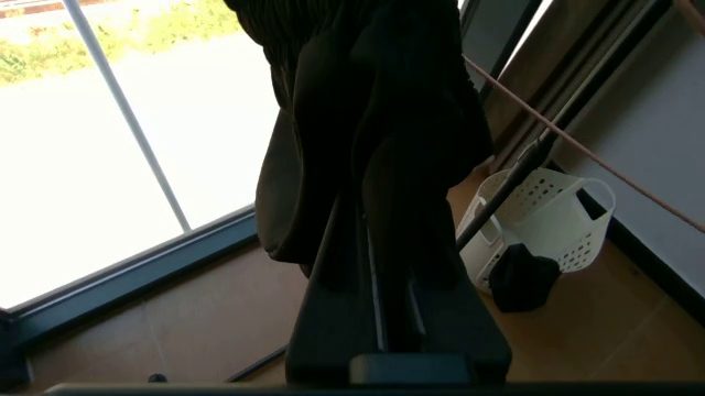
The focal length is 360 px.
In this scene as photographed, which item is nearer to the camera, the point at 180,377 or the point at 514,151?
the point at 180,377

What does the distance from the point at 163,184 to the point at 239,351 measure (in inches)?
21.35

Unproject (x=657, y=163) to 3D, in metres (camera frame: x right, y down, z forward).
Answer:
(1.092, -0.133, 1.255)

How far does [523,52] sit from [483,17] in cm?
20.2

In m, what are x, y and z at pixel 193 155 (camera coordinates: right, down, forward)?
(-0.452, -0.131, 1.040)

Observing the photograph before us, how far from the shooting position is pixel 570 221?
47.85 inches

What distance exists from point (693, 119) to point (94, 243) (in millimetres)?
1894

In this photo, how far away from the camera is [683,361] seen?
1.275m

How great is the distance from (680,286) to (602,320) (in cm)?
34.2

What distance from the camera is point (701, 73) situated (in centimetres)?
107.2

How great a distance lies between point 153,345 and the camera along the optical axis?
3.406 ft

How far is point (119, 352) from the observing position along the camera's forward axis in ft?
3.331

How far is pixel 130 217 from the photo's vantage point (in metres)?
1.067

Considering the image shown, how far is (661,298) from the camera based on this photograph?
1410 mm

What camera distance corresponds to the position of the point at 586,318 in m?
1.313

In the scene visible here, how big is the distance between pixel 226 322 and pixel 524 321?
1.018 meters

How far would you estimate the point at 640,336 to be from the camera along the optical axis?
1307 millimetres

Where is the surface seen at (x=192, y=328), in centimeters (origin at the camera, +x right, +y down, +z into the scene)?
(-47.4, 38.7, 107.9)

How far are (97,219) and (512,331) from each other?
1361mm
